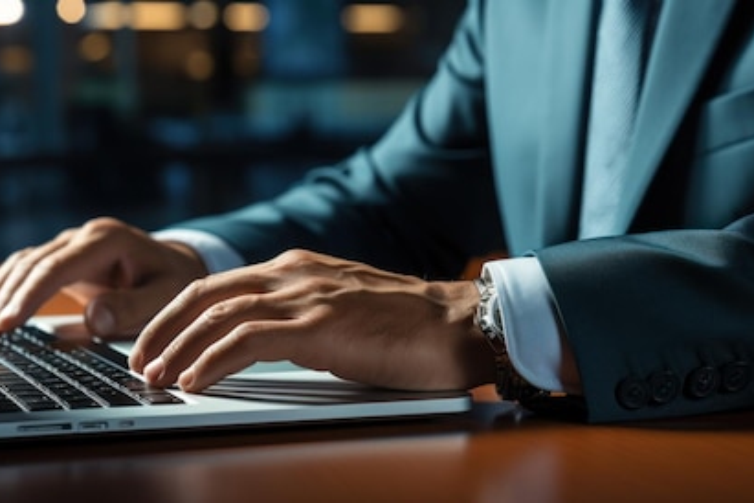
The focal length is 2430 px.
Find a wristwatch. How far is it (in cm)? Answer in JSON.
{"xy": [498, 346], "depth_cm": 119.2}
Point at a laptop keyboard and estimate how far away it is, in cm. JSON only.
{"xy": [37, 373], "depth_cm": 122.8}
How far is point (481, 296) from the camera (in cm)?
121.5
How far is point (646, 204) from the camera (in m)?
1.554
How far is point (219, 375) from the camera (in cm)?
114.7
